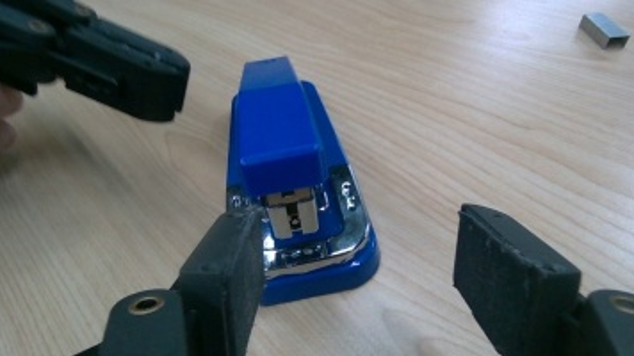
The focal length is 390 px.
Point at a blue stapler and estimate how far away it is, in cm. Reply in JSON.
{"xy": [291, 178], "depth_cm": 10.9}
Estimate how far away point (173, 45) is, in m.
0.295
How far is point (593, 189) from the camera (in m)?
0.168
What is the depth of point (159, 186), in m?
0.191
